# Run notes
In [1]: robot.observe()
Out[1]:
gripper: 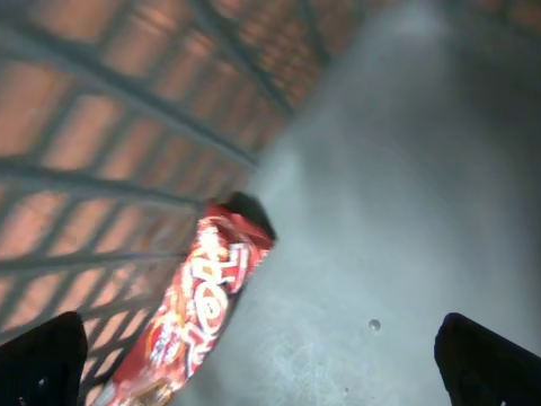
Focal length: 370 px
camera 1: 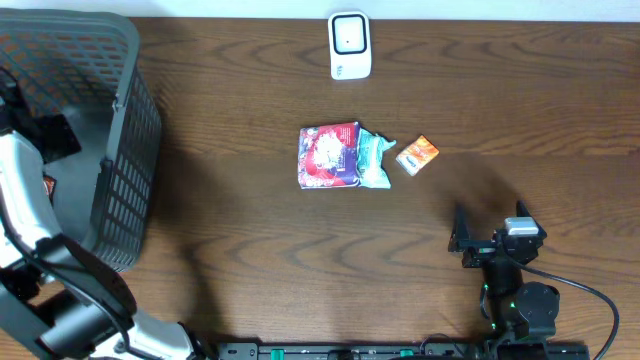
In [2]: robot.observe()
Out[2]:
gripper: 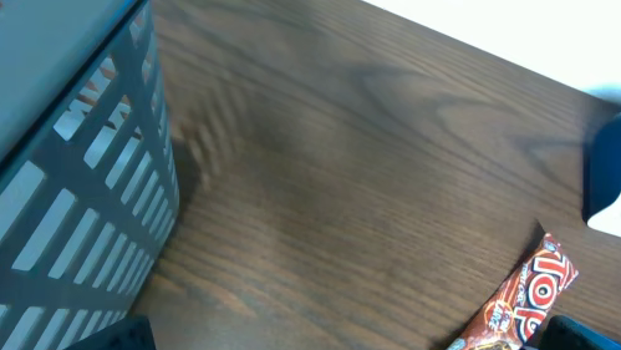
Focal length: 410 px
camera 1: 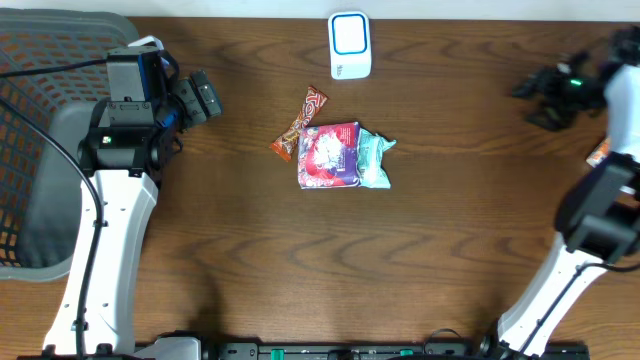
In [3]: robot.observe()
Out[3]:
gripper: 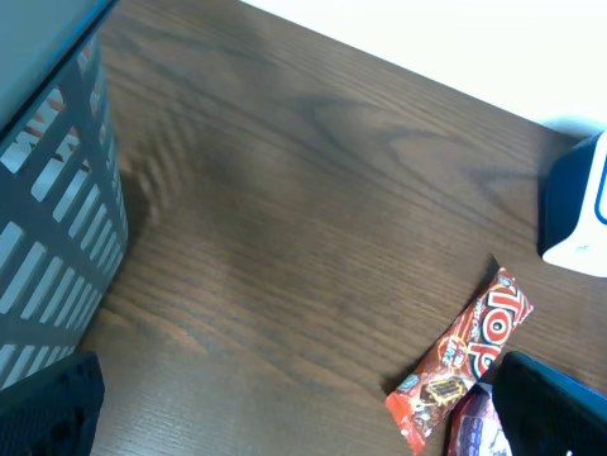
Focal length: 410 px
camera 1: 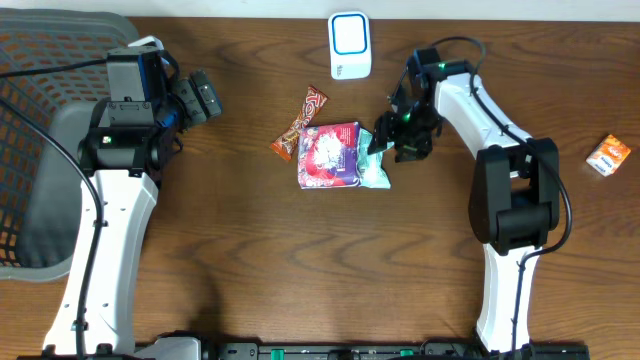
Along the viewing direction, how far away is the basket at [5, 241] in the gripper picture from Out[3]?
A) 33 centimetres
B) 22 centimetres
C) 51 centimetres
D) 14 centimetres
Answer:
D
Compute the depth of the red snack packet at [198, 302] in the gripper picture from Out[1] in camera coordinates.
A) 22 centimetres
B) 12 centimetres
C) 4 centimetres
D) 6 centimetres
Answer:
A
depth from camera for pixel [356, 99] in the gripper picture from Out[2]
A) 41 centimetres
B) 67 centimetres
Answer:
A
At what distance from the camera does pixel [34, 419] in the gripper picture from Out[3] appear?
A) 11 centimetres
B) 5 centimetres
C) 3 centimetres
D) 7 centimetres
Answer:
D
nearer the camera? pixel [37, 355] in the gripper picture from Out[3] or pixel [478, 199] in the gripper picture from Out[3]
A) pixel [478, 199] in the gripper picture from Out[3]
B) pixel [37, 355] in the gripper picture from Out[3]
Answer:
B
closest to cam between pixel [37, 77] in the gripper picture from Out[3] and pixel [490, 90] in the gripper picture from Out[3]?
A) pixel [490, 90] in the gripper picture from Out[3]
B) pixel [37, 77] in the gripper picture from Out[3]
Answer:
B
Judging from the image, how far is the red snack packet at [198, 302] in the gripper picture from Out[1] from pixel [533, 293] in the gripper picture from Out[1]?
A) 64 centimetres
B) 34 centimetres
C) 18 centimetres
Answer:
C
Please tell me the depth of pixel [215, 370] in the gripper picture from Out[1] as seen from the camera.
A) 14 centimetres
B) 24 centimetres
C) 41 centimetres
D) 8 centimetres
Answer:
B
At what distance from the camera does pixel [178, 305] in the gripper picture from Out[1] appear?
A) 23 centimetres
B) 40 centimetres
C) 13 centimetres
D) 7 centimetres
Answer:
A
